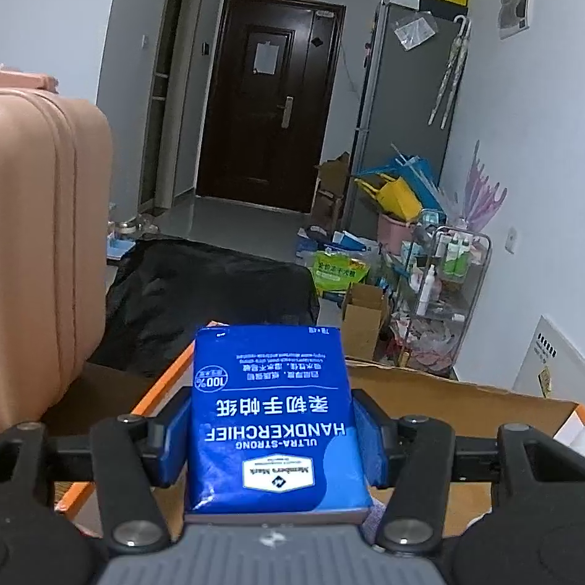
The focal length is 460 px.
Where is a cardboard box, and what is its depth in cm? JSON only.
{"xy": [364, 305], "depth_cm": 204.4}
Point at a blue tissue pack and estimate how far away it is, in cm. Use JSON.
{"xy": [271, 439], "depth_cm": 12.8}
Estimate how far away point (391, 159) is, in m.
2.652
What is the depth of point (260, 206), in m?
4.650
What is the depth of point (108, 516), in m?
0.064
